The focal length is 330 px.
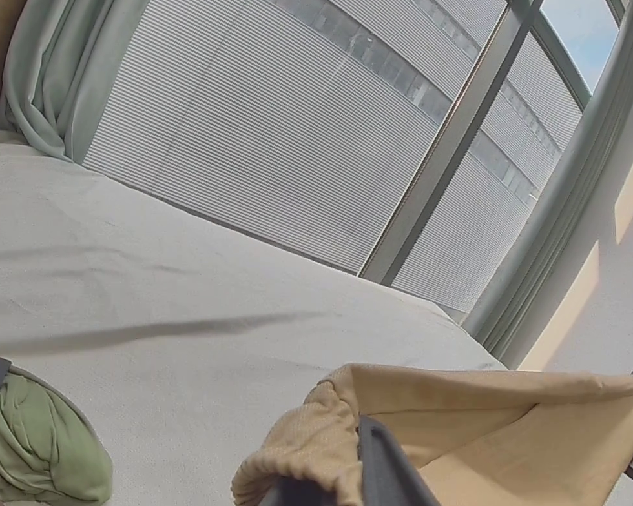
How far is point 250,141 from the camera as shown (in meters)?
1.205

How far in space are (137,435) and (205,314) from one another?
0.287 m

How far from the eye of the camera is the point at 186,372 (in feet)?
1.411

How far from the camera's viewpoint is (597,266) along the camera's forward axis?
5.336 ft

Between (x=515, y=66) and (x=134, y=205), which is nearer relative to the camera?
(x=134, y=205)

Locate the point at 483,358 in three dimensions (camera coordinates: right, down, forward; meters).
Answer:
(0.650, 0.419, 1.190)

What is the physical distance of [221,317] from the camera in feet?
1.957

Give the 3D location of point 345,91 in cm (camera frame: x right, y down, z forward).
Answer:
(10.8, -64.5, 125.3)

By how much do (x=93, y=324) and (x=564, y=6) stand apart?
2.492 m

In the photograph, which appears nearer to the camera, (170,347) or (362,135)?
(170,347)

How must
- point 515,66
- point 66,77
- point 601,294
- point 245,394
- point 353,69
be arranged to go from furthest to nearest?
1. point 601,294
2. point 515,66
3. point 353,69
4. point 66,77
5. point 245,394

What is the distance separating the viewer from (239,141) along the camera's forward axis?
1.188 metres

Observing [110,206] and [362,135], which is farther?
[362,135]

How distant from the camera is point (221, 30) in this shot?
100.7 centimetres

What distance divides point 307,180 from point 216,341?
36.91 inches

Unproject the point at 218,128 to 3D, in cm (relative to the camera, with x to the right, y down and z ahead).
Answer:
(-35.6, -44.4, 114.5)

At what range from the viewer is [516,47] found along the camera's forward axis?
1268 mm

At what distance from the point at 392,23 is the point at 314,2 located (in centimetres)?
34.6

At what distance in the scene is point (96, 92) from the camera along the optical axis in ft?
2.771

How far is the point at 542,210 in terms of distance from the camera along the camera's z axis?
5.353 feet

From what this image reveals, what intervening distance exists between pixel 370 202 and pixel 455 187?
0.421m

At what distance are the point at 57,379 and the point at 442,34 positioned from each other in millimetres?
1714

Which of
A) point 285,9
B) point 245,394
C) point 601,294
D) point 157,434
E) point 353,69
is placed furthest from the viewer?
point 601,294
